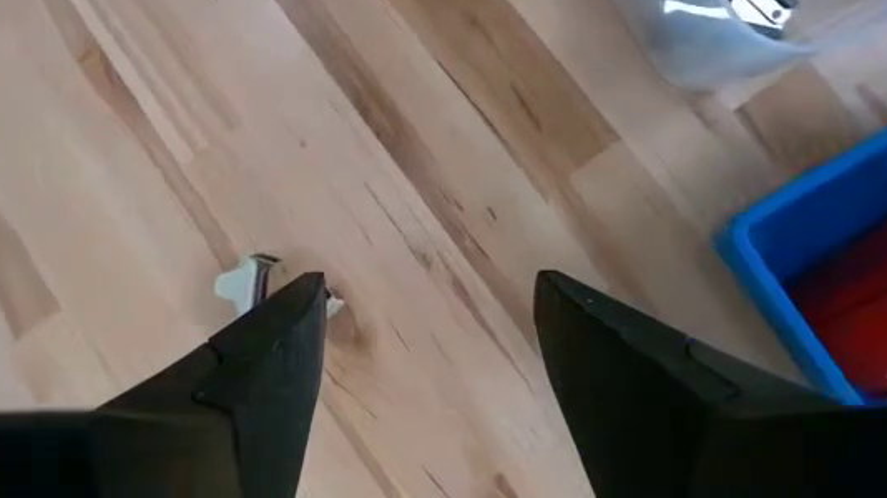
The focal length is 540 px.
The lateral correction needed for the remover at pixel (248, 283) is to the left.
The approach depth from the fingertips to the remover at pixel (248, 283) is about 4 inches.
